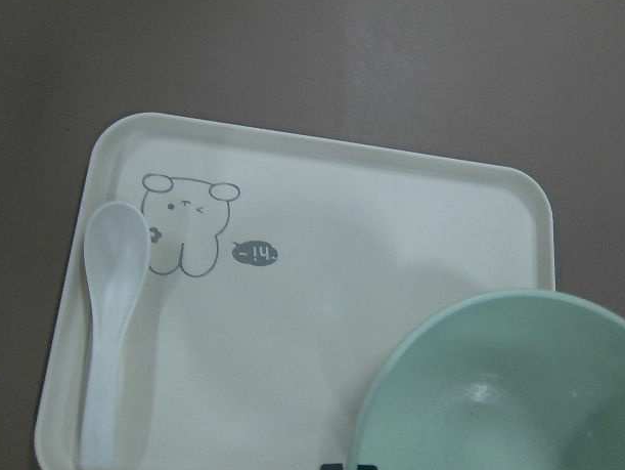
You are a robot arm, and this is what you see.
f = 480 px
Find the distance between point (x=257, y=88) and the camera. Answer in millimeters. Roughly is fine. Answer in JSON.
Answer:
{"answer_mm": 325}
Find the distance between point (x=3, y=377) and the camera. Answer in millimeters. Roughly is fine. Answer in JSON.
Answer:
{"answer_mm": 260}
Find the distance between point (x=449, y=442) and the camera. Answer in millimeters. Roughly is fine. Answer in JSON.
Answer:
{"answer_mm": 220}
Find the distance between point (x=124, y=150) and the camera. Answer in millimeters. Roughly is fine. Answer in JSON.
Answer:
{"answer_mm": 297}
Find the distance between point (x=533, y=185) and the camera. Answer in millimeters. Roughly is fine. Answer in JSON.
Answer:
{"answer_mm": 338}
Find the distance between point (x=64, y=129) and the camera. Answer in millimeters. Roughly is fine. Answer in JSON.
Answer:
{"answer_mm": 295}
